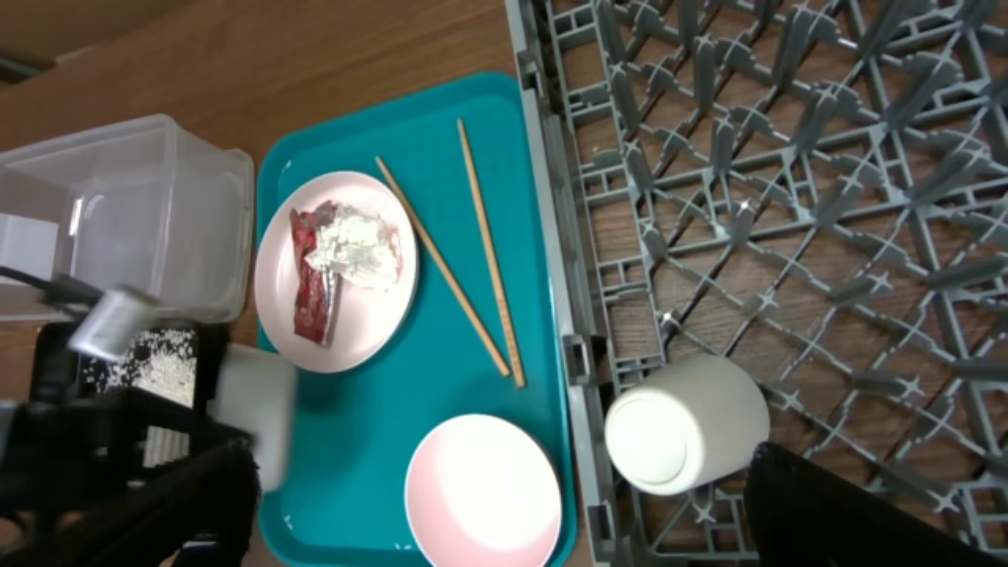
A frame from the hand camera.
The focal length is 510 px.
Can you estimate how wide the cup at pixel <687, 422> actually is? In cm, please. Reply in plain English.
Roughly 6.1cm.

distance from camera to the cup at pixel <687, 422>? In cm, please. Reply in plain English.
25.5cm from the camera.

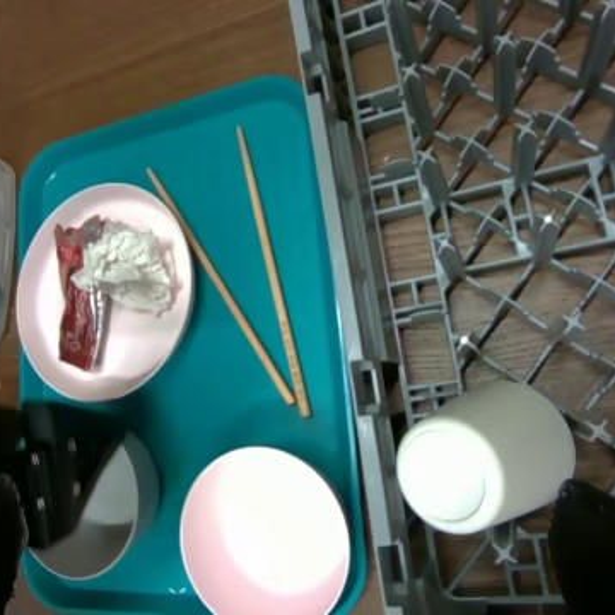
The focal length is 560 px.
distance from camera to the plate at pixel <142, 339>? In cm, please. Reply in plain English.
46.4cm from the camera.

